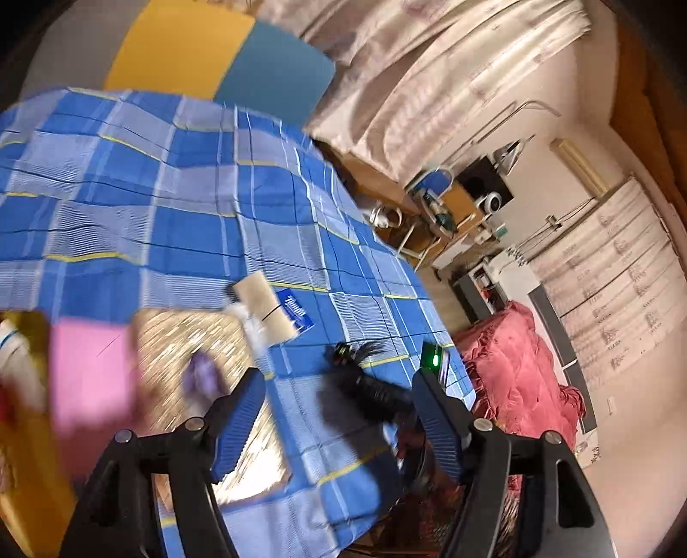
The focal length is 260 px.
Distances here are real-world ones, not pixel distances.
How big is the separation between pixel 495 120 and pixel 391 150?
1.106m

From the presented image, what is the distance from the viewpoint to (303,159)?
0.658 m

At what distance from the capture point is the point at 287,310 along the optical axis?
0.386m

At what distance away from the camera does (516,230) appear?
7.866ft

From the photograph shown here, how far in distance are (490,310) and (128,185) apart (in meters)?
2.851

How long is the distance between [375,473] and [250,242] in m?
0.439

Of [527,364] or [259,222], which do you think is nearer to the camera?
[259,222]

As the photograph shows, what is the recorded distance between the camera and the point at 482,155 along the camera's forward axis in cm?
179.2

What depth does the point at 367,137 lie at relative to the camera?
1.147 m

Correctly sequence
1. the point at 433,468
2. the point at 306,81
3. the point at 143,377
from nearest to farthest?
the point at 143,377, the point at 433,468, the point at 306,81

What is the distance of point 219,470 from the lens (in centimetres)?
6.6

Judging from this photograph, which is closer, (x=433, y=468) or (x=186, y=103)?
(x=433, y=468)

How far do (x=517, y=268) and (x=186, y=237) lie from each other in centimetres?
302.0

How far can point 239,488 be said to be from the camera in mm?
147

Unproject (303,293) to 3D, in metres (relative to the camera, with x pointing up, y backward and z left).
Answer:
(0.011, -0.465, 0.060)

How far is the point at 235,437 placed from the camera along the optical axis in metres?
0.084

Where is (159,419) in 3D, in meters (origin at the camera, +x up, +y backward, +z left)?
(-0.083, -0.138, 0.124)

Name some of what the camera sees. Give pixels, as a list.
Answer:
- pink box [92,374]
- chair [219,56]
